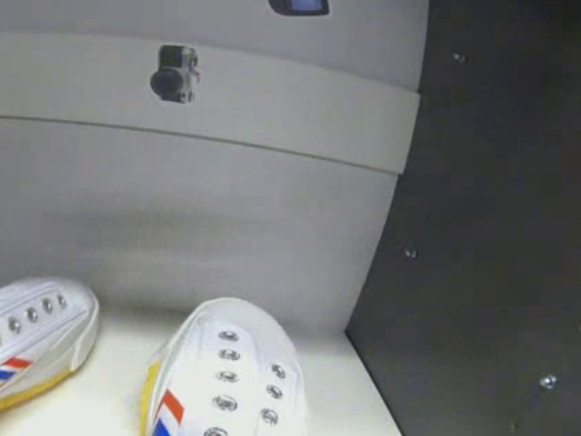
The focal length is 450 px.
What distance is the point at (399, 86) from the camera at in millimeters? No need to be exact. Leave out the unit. 328
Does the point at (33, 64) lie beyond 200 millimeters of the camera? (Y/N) Y
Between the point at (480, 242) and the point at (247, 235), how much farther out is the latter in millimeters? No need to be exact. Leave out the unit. 100
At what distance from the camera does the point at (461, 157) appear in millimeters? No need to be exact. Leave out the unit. 269
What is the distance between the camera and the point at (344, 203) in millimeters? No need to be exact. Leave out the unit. 343
